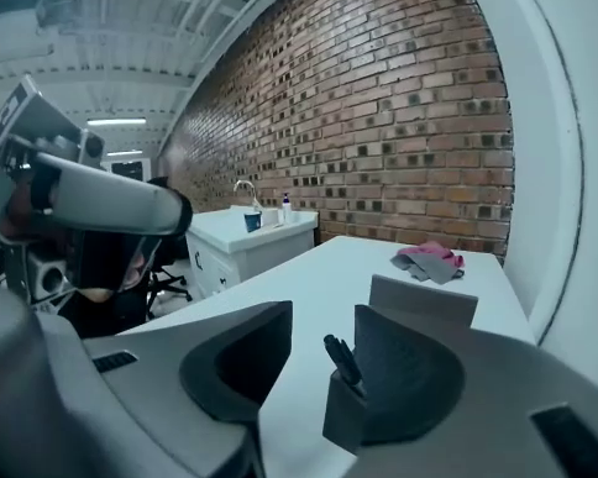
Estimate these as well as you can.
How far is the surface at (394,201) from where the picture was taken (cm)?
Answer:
66.9 cm
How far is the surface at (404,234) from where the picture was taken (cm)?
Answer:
67.4 cm
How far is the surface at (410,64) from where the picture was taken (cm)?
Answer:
44.6 cm
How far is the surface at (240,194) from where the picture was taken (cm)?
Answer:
155.0 cm
